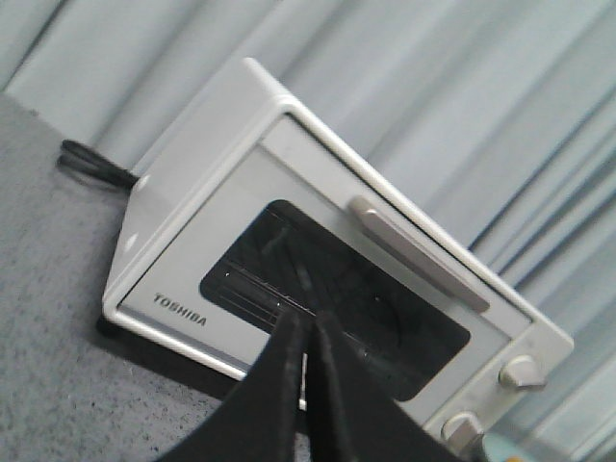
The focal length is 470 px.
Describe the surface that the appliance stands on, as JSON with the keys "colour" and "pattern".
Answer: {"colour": "grey", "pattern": "speckled"}
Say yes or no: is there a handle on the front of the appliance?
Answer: Yes, there is.
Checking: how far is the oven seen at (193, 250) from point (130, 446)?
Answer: around 11.7 centimeters
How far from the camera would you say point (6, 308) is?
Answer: around 29.5 centimeters
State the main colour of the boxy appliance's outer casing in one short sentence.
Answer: The casing is white.
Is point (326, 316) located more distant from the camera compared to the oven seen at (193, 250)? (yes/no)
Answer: no
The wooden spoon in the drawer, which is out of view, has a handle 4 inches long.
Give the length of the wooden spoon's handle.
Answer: 4 inches
